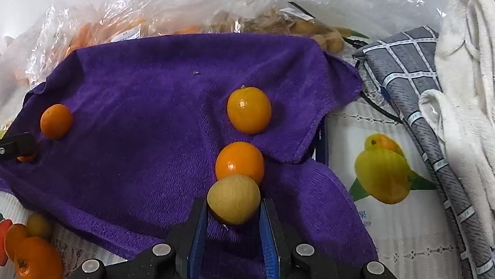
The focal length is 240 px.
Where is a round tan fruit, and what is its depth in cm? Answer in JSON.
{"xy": [233, 198], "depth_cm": 11.0}
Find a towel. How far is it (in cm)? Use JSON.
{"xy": [152, 122], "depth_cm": 19.9}
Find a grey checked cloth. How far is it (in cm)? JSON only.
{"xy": [402, 60], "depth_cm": 17.0}
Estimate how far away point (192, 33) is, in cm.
22.9
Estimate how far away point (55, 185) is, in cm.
16.7
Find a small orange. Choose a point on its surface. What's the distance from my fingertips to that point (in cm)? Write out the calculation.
Where the fingertips would meet: pixel (235, 210), depth: about 12.9 cm
Small orange: pixel (239, 162), depth: about 13.5 cm
Forward = object depth - fingertip depth = 13.5 - 12.9 = 0.6 cm
Right of the fingertips: about 0.3 cm
Down from the fingertips: about -2.7 cm
Distance = sqrt(forward^2 + right^2 + down^2) = sqrt(0.6^2 + 0.3^2 + (-2.7)^2) = 2.8 cm
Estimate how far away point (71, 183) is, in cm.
16.8
